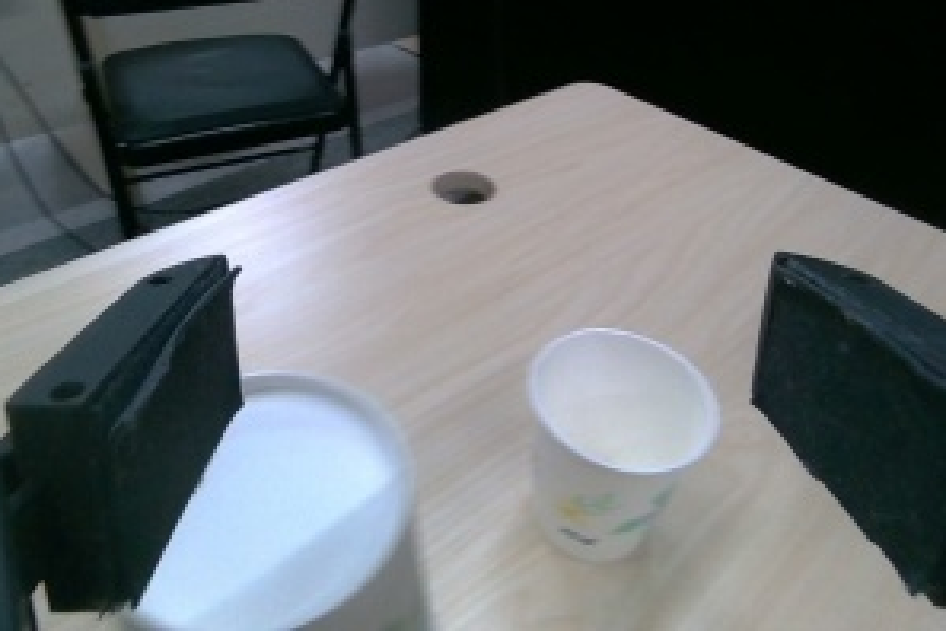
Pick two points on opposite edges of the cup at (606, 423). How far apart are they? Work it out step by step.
Real size: about 9.3 cm
Opposite edges: (535, 519), (665, 346)
Size in pixels = sqrt((665 - 535)^2 + (519 - 346)^2) = 216 px
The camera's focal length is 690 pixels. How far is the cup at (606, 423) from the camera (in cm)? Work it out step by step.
Depth = focal length * real size / size in pixels = 690 * 9.3 / 216 = 29.7 cm
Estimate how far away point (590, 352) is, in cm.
29.9
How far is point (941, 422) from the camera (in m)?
0.060
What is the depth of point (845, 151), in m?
0.963
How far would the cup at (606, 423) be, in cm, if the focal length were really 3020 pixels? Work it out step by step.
Depth = focal length * real size / size in pixels = 3020 * 9.3 / 216 = 130.0 cm
